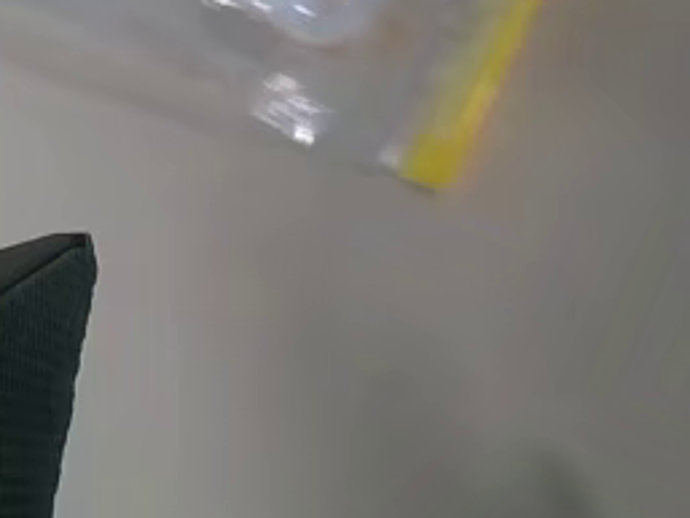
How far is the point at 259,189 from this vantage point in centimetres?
17.1

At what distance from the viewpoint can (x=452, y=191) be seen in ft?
0.548

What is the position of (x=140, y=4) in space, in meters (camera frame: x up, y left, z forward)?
(0.047, 0.038, 0.194)

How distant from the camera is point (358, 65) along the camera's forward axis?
0.600 feet

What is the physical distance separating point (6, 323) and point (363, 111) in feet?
0.349

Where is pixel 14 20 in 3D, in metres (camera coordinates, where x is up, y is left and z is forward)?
(0.045, 0.061, 0.195)

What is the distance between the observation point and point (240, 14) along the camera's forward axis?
7.49 inches

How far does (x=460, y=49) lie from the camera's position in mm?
183

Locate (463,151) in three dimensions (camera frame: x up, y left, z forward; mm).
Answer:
(18, -19, 171)

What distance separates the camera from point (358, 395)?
14.6 cm

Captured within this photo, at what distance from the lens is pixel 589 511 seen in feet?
0.447

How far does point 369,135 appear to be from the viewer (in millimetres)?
175

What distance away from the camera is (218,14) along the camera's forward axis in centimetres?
19.1

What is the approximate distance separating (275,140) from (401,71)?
25 millimetres
